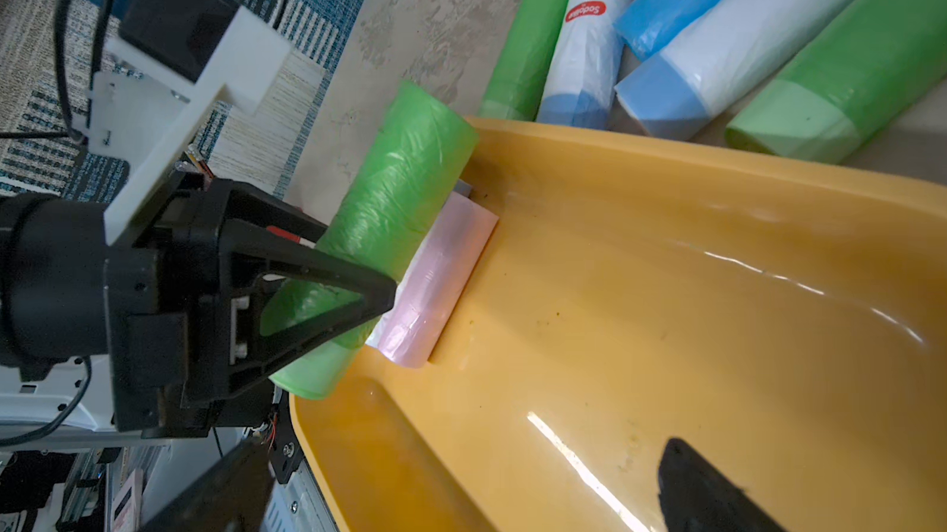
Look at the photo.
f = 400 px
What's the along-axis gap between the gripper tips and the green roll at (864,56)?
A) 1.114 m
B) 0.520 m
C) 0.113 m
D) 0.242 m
C
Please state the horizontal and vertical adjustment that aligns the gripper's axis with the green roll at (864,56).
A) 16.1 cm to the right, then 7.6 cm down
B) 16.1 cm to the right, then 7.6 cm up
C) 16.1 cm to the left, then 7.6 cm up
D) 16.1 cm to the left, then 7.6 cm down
B
